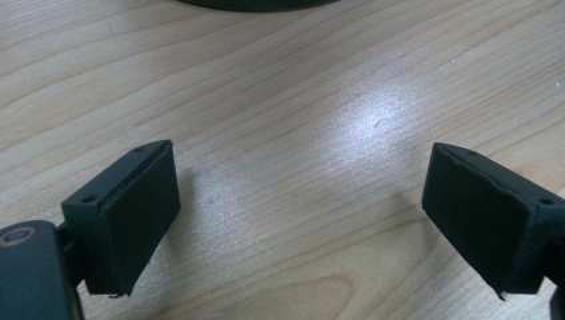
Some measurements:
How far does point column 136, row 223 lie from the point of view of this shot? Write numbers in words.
seven centimetres

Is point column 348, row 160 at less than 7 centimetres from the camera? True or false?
false

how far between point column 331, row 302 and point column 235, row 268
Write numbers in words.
three centimetres

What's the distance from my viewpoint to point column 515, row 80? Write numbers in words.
thirteen centimetres

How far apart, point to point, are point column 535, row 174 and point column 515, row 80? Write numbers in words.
five centimetres

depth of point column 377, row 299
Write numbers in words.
ten centimetres

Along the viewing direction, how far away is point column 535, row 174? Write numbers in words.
twelve centimetres

